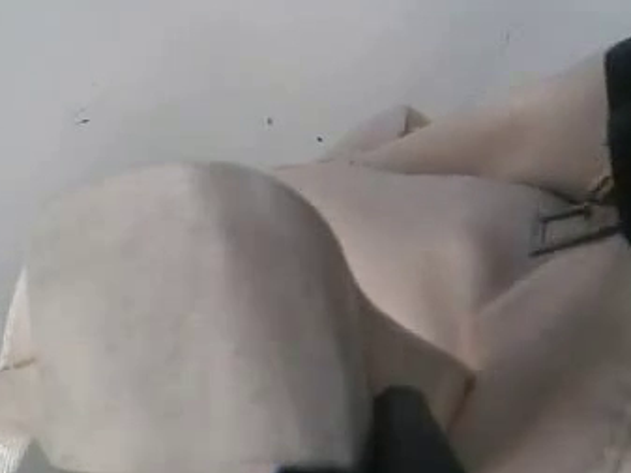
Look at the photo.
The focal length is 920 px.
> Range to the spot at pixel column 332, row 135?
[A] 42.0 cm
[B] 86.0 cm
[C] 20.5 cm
A
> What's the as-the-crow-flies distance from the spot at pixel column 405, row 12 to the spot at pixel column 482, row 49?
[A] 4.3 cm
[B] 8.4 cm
A
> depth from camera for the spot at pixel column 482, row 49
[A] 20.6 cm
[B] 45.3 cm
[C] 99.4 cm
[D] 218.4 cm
B
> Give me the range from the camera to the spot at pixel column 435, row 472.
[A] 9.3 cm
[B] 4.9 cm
A
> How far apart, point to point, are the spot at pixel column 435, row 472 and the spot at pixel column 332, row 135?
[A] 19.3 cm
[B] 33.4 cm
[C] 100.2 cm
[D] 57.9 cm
B
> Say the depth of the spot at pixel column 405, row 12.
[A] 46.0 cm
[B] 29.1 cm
A
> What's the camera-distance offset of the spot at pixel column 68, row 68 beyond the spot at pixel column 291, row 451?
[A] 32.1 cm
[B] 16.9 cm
A
